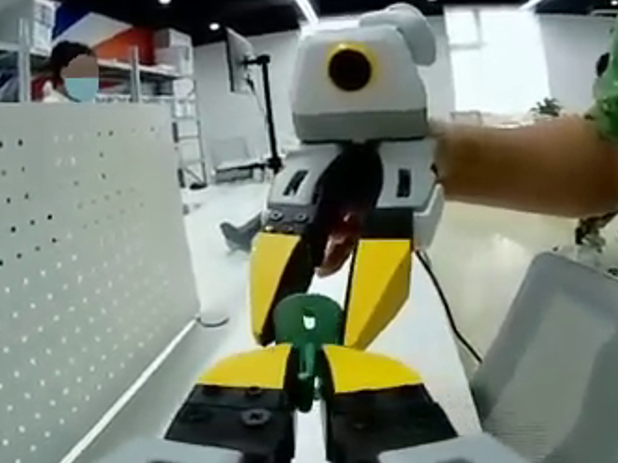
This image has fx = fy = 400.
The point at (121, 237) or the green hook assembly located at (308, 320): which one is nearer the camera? the green hook assembly located at (308, 320)
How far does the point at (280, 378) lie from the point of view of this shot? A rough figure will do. around 9 centimeters
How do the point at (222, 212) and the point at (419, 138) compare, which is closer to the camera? the point at (419, 138)
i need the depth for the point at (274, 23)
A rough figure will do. around 525 centimeters
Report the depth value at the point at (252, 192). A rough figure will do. around 187 centimeters
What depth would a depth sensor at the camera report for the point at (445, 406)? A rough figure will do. around 40 centimeters
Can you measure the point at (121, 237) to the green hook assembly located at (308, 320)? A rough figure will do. around 41 centimeters
